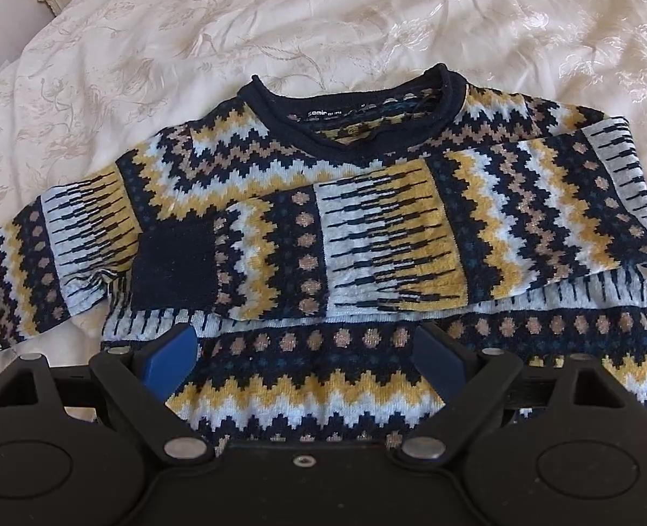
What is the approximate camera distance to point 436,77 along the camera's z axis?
12.96 inches

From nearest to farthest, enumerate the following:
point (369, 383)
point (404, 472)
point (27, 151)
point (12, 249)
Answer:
1. point (404, 472)
2. point (369, 383)
3. point (12, 249)
4. point (27, 151)

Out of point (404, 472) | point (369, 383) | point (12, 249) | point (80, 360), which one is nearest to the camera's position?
point (404, 472)

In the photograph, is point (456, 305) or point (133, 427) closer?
point (133, 427)

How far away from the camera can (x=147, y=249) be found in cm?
29.7

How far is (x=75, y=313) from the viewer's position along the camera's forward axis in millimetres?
284

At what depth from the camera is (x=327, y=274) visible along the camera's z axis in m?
0.269

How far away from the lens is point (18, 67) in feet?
1.641

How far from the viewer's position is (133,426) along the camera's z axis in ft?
0.203

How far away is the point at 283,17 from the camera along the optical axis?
43.1 cm

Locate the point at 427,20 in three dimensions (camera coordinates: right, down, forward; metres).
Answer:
(0.119, -0.267, 0.381)

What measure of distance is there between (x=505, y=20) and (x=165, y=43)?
1.431ft

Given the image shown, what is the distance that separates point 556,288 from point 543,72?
0.752 ft

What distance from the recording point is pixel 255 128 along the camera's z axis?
0.337 meters

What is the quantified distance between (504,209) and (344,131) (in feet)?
0.490

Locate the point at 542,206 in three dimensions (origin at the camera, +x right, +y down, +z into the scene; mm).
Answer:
(161, -39, 264)

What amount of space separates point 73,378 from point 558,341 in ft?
0.814

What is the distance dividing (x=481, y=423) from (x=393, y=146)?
27.7 cm

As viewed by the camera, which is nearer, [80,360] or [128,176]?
[80,360]

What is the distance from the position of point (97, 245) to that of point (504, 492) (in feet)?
1.139

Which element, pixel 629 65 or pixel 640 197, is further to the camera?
pixel 629 65

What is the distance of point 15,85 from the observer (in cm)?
46.6

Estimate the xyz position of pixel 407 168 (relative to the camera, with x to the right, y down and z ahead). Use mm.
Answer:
(64, -71, 296)
